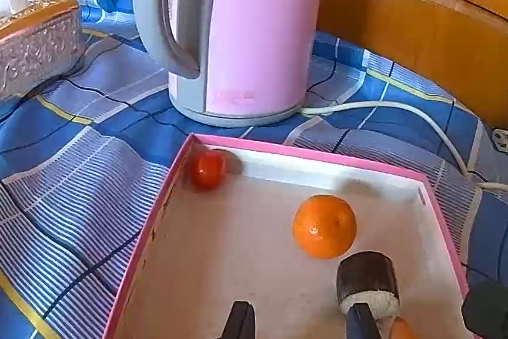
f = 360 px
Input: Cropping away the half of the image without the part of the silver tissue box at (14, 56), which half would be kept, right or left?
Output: left
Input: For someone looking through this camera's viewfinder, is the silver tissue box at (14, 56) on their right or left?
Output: left
